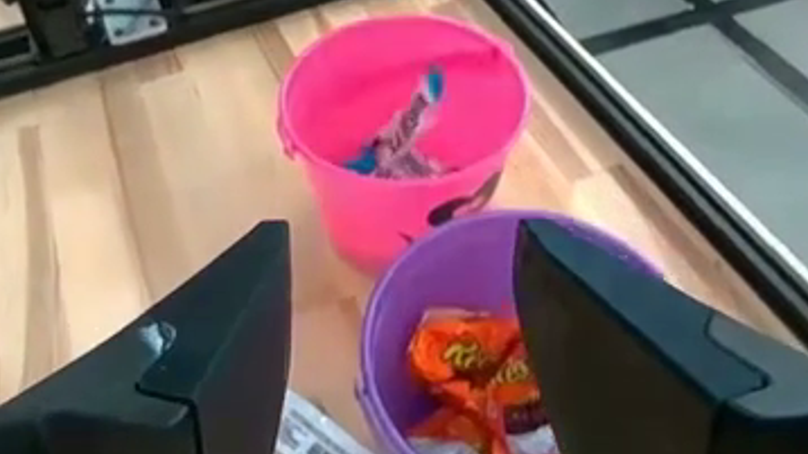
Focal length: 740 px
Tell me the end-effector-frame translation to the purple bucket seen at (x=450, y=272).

Right by 3.9 cm, down by 14.2 cm and forward by 23.2 cm.

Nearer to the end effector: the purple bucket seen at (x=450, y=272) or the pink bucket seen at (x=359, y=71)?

The purple bucket.

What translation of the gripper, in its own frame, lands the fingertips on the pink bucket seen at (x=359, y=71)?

Left by 0.6 cm, down by 7.8 cm and forward by 38.5 cm.

